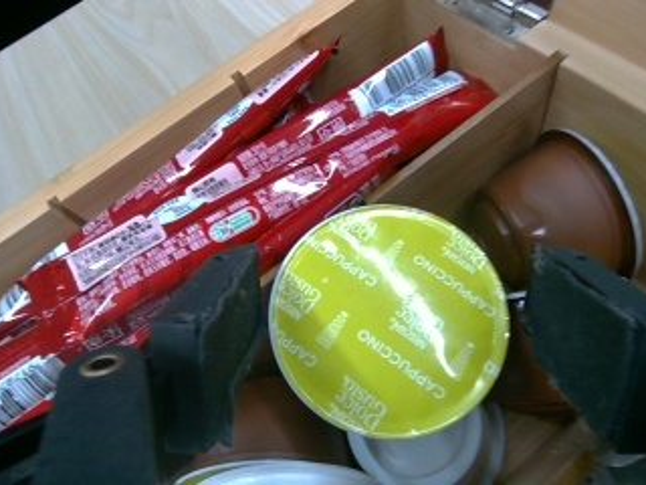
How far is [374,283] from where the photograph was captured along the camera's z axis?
0.098m

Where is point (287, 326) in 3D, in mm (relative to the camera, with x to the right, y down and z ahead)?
(-7, 17, 88)

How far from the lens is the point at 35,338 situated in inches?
4.73

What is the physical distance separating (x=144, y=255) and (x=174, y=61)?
212 mm

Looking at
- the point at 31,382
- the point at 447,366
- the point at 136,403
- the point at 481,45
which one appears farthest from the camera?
the point at 481,45

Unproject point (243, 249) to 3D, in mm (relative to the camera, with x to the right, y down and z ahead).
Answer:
(-16, 1, 89)

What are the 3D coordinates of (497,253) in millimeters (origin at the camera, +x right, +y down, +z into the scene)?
(53, 3, 129)

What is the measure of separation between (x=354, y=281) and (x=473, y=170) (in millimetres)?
57

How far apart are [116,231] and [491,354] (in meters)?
0.101

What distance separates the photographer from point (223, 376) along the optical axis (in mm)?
72

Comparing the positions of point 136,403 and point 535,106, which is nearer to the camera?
point 136,403

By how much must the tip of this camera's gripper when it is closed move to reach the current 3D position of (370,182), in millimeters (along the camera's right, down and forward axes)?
(-4, -23, 9)

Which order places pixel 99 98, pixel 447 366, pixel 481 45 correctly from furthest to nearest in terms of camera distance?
pixel 99 98 > pixel 481 45 > pixel 447 366

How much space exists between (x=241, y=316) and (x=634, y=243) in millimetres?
102

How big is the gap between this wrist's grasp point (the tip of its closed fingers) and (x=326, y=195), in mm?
26

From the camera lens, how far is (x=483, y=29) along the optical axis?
0.434 ft

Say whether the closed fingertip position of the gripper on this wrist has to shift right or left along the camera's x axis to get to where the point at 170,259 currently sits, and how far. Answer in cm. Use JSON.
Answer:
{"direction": "left", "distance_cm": 5.5}

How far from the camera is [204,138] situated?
0.449ft

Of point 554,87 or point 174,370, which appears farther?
point 554,87

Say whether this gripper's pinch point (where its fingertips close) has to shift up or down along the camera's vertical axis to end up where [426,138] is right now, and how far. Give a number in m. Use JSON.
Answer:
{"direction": "up", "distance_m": 0.038}

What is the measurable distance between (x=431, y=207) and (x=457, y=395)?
0.192 feet

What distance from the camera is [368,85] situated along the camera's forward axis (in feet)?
0.466

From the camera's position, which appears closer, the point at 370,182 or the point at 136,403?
the point at 136,403

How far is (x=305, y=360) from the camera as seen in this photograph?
0.307 feet

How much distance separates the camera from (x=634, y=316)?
59 mm

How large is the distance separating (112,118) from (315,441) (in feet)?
0.788

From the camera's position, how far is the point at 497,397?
124 mm
